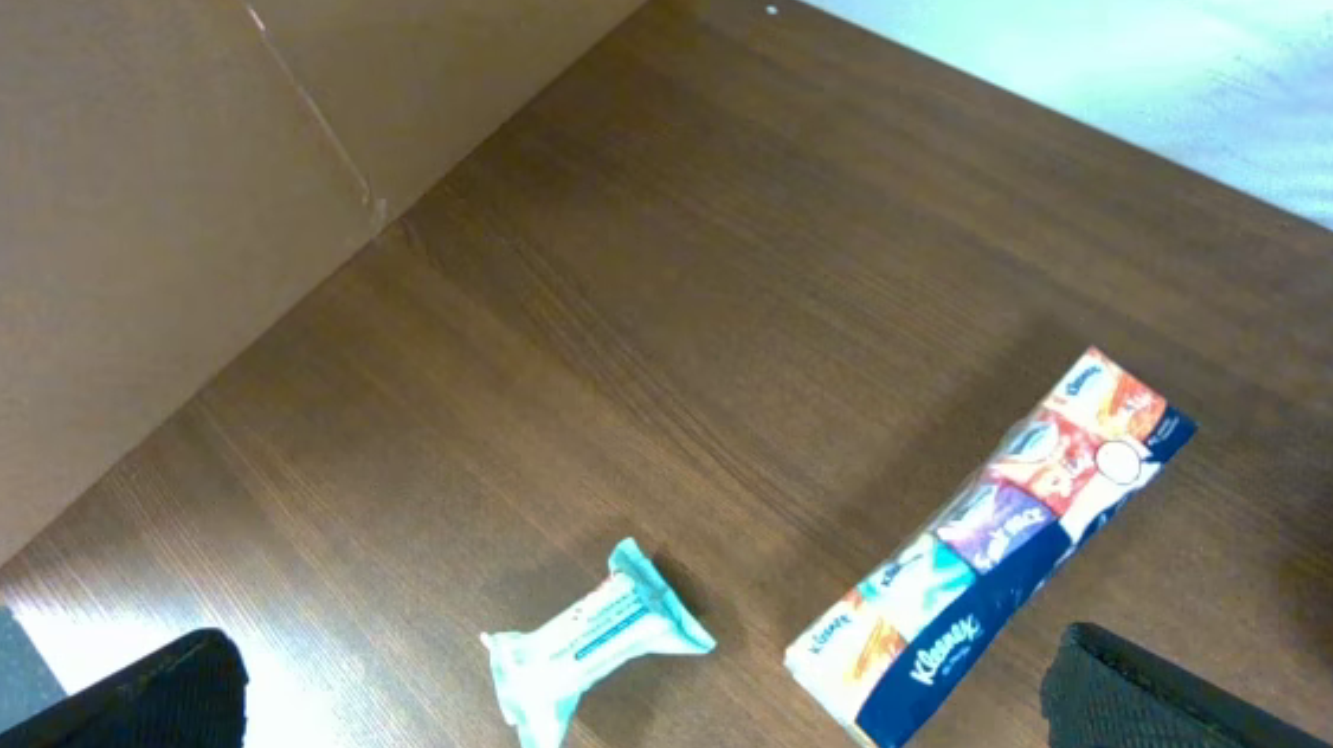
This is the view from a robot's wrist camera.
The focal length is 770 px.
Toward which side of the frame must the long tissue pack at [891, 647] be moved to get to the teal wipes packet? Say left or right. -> Left.
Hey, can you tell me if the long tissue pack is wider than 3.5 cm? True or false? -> True.
